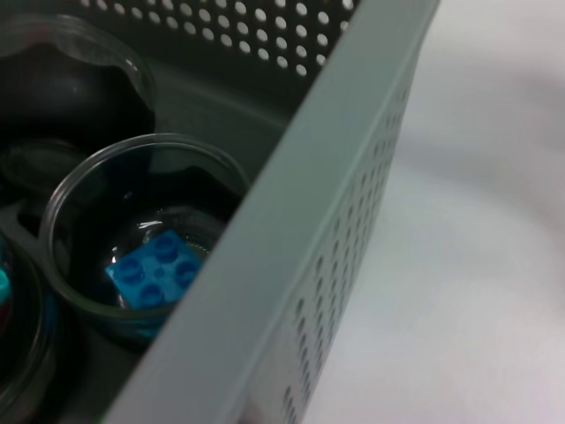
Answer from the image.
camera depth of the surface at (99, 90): 0.205 meters.
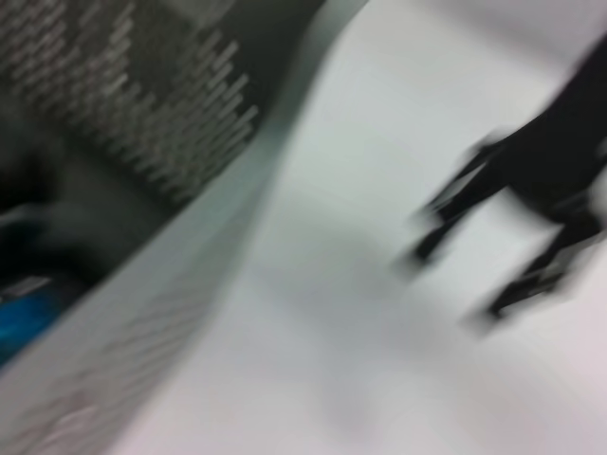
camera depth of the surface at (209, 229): 0.182 meters.
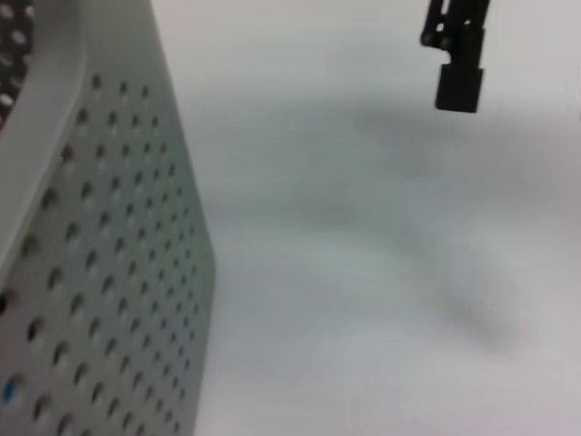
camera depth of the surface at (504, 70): 0.321 meters.
